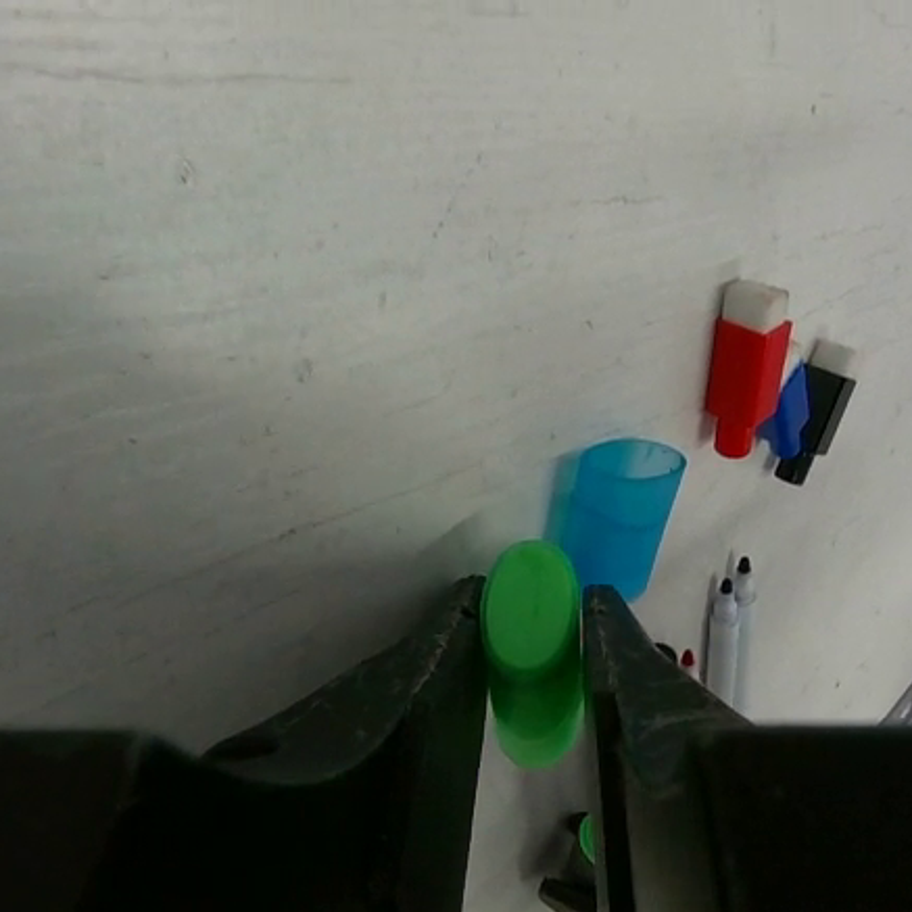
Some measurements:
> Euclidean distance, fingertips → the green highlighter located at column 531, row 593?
I'd put it at 1.6 cm.
